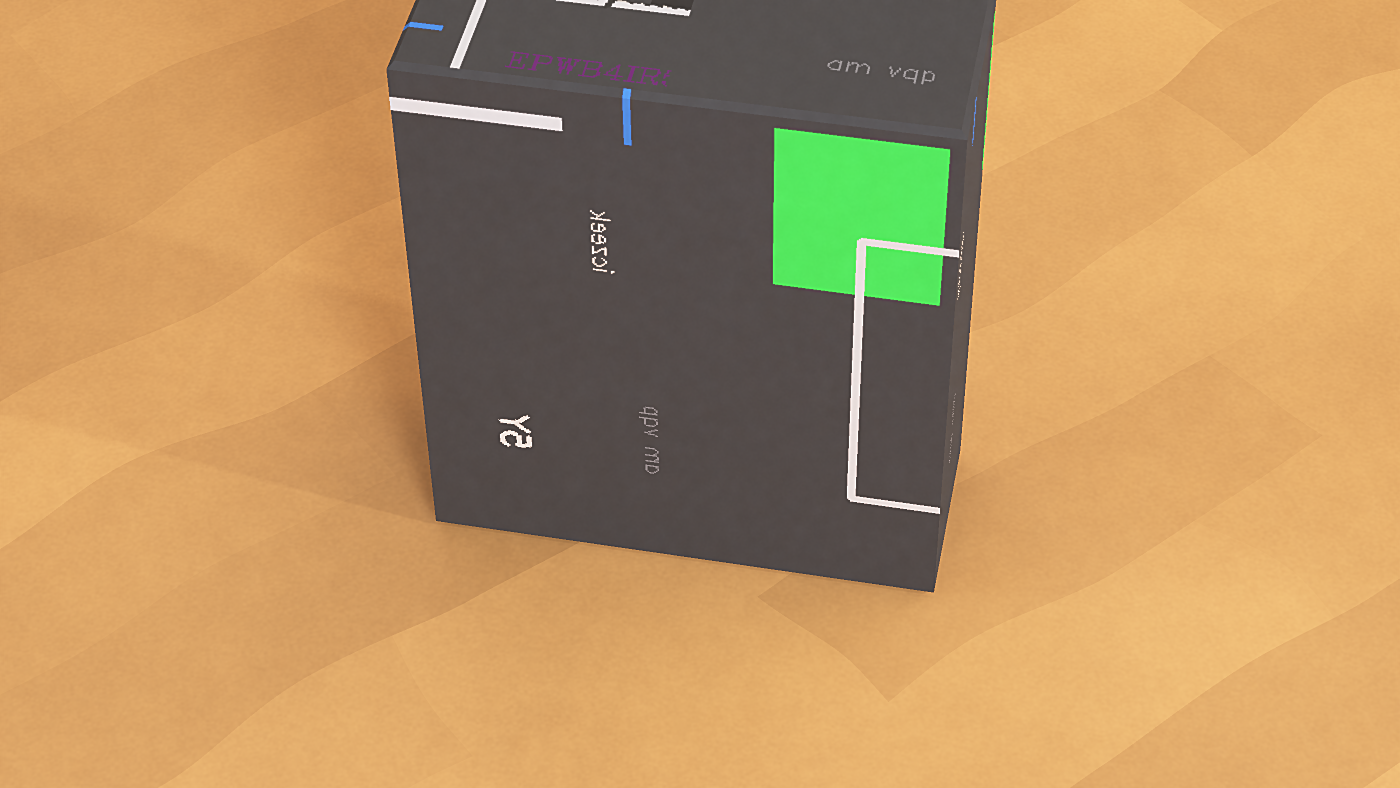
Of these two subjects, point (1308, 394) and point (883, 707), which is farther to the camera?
point (1308, 394)

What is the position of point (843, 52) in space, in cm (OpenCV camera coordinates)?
(1.7, -4.0, 34.3)

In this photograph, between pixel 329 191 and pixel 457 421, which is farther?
pixel 329 191

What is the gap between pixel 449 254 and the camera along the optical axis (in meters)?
0.363

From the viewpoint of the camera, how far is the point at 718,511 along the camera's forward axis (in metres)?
0.387

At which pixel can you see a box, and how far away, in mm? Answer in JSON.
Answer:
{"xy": [697, 270], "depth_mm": 357}

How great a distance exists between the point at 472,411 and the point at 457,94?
54 millimetres

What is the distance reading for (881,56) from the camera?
1.125 ft

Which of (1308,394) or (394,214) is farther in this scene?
(394,214)

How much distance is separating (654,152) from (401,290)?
9.7 centimetres

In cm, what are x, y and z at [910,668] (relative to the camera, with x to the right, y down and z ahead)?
(2.7, 3.6, 38.3)

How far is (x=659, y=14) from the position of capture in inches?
13.73

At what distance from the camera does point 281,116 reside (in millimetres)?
460

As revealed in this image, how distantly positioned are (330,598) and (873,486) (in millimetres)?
74

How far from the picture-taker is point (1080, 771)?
14.60 inches

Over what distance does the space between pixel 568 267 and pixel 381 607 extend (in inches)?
2.32

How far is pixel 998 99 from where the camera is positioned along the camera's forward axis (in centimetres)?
46.1

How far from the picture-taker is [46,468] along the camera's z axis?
409 mm
